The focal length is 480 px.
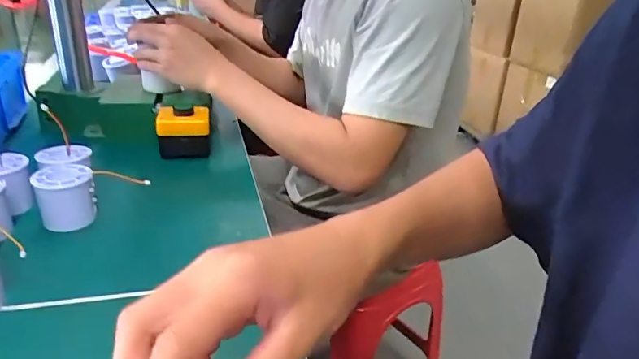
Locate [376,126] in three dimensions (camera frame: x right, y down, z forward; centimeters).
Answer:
(7.3, -6.8, 61.9)

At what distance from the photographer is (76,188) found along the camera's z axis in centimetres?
48.1

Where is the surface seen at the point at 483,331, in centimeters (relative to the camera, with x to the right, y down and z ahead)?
(35.6, 33.1, 104.5)

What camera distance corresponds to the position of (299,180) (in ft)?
3.159

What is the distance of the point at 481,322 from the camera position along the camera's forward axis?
41.00 inches

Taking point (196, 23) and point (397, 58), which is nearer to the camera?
point (397, 58)

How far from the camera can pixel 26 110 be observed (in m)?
0.786

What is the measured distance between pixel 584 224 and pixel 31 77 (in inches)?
76.94

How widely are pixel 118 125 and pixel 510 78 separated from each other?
2245 mm

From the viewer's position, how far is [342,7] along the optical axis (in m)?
0.713

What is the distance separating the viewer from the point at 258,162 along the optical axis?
1.032 metres

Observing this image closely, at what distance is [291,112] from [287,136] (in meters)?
0.033

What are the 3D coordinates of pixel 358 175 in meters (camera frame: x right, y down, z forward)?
(0.052, -0.006, 0.648)

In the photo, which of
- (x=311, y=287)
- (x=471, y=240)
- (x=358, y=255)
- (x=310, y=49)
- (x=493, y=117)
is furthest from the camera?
(x=493, y=117)

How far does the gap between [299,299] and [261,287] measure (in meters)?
0.023

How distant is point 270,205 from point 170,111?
327mm

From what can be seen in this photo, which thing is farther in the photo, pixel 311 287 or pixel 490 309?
pixel 490 309

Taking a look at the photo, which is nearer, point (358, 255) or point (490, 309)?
point (358, 255)

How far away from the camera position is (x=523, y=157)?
0.355 meters

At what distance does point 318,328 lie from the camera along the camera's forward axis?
24.0 centimetres

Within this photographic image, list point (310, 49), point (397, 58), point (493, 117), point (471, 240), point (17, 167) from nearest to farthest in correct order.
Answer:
point (471, 240)
point (17, 167)
point (397, 58)
point (310, 49)
point (493, 117)

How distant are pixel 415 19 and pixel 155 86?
0.398 metres

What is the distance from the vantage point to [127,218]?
0.537 m
